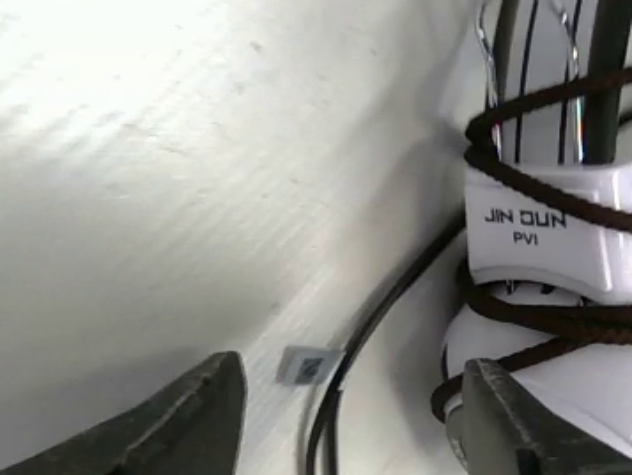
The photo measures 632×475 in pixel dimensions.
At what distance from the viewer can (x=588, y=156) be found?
150 mm

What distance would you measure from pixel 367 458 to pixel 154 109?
127 mm

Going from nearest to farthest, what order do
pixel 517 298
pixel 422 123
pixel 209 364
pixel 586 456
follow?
pixel 586 456
pixel 209 364
pixel 517 298
pixel 422 123

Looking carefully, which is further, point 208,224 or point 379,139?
point 379,139

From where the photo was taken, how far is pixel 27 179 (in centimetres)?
12.2

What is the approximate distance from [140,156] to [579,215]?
0.090m

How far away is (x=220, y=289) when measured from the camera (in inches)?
6.08

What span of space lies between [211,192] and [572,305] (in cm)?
8.4

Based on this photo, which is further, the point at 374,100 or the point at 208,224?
the point at 374,100

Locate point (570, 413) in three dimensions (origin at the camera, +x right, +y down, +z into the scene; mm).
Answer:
(59, 41, 154)

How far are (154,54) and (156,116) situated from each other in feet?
0.036

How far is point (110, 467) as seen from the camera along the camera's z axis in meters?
0.087

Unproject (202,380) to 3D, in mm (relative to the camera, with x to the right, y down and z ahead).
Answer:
(-20, 26, 127)

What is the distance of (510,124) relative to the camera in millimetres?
161

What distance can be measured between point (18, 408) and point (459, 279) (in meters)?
0.109

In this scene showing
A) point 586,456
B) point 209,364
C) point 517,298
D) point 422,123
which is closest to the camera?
point 586,456

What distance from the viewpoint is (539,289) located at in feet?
0.519

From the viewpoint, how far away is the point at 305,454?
18.9 cm

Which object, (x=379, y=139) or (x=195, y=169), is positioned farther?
(x=379, y=139)

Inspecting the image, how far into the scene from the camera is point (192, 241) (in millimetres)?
146

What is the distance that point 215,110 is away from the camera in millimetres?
141

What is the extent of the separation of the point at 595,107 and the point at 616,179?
0.054 ft

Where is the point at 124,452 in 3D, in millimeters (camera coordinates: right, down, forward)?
(-25, 29, 92)
